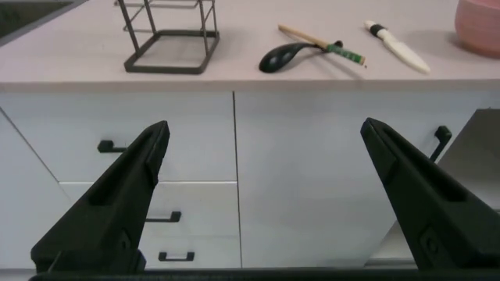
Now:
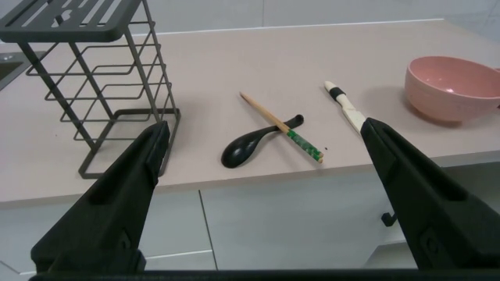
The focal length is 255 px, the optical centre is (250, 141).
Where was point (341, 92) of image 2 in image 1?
[382, 28]
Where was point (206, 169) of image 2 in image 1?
[243, 72]
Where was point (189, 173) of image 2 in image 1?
[226, 74]
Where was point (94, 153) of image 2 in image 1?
[138, 57]
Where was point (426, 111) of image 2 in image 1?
[479, 41]
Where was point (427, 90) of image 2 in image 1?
[484, 13]
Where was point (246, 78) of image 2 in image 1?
[285, 19]
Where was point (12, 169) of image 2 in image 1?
[63, 64]
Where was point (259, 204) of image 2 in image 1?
[291, 123]
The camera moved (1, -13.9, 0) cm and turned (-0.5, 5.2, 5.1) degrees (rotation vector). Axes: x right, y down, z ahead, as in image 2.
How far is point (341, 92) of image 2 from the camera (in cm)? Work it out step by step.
Match in image 1: (382, 28)
Lens distortion: small
With the camera's turn undone = (382, 28) rotated by (0.5, -5.2, -5.1) degrees = (344, 20)
Parallax in y = 20 − 92 = -72 px
Pixels from centre = 20 − 141 = -121 px
Depth = (focal length × move down − pixels from centre × move ahead) ÷ parallax = (255 × (-13.9) − (-121) × 0) ÷ (-72) = (-3544.5 − 0) ÷ (-72) = -3544.5 ÷ (-72) = 49.2 cm
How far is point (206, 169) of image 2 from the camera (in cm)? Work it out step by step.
Match in image 1: (243, 72)
Lens distortion: small
With the camera's turn undone = (243, 72) rotated by (0.5, -5.2, -5.1) degrees = (213, 71)
Parallax in y = 71 − 169 = -98 px
Pixels from centre = 71 − 141 = -70 px
Depth = (focal length × move down − pixels from centre × move ahead) ÷ parallax = (255 × (-13.9) − (-70) × 0) ÷ (-98) = (-3544.5 − 0) ÷ (-98) = -3544.5 ÷ (-98) = 36.2 cm
